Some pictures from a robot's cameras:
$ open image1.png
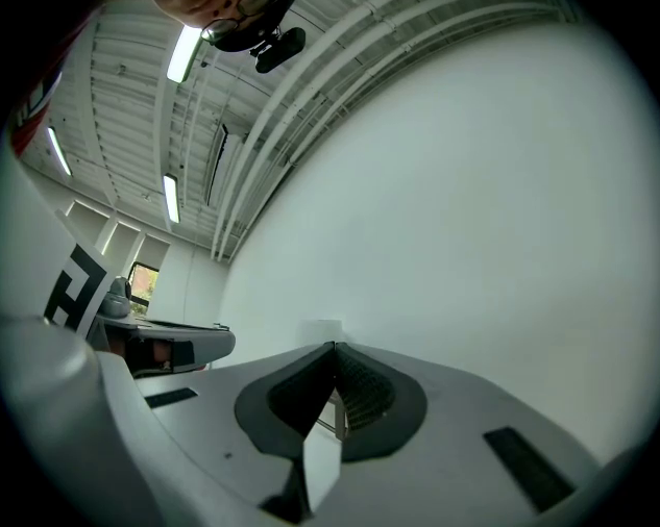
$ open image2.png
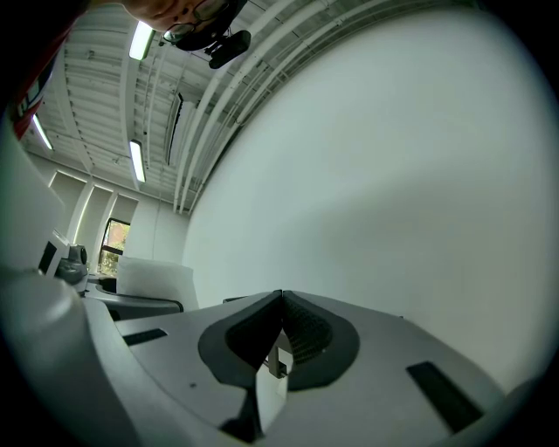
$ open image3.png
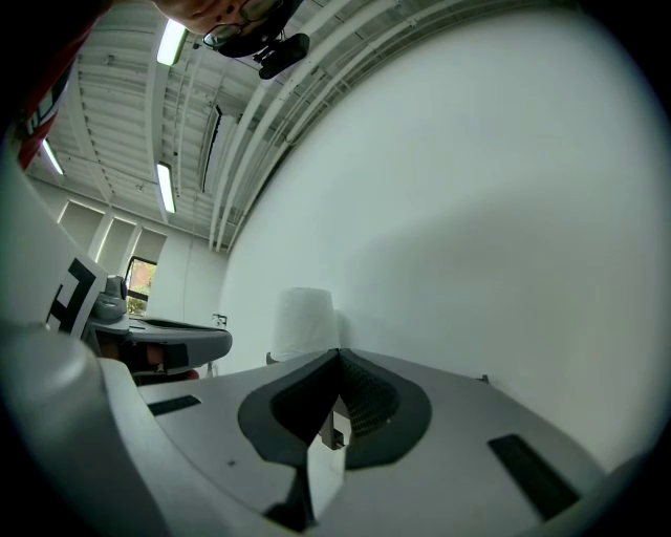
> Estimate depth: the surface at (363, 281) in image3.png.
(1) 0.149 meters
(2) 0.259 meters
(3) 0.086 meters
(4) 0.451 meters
2
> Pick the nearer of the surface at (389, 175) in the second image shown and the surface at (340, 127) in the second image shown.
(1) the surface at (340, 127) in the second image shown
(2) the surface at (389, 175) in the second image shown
2
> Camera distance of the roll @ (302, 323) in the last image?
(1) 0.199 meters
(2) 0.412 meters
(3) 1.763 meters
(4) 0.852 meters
1
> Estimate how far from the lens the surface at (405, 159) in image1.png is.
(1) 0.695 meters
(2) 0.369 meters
2
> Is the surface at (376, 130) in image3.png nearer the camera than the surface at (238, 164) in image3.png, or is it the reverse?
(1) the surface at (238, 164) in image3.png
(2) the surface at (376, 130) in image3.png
2
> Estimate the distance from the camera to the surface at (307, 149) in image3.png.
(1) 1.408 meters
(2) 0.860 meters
2
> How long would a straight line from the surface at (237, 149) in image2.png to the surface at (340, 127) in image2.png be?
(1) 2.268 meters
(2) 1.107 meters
2
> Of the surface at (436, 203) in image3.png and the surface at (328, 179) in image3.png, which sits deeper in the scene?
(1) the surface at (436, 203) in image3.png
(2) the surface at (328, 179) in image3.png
2
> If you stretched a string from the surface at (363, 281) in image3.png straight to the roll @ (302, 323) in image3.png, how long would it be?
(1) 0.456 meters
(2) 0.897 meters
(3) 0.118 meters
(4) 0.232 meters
3
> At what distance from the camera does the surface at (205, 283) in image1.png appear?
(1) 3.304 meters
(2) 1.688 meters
1
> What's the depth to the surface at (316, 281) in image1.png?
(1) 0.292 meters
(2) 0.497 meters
2
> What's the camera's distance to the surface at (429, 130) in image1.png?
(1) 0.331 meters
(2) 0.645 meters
1
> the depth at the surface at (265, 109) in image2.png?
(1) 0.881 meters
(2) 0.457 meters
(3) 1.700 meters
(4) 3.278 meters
1
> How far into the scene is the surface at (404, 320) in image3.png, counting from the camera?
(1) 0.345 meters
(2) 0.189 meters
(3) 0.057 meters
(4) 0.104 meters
2
